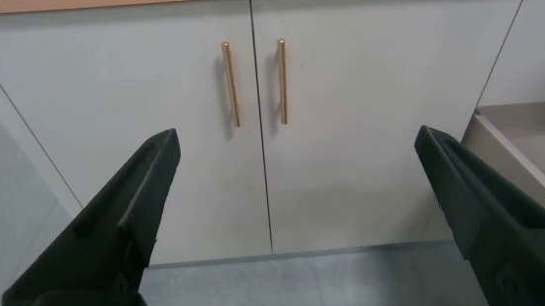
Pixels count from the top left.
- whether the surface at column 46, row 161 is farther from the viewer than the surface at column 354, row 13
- Yes.
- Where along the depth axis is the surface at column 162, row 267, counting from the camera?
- The distance between the lens and the surface at column 162, row 267 is 884 millimeters.
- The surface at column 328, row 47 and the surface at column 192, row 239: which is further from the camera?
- Between the surface at column 328, row 47 and the surface at column 192, row 239, the object deeper in the scene is the surface at column 192, row 239.
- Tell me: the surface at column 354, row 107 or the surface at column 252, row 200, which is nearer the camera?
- In the depth comparison of the surface at column 354, row 107 and the surface at column 252, row 200, the closer one is the surface at column 354, row 107.
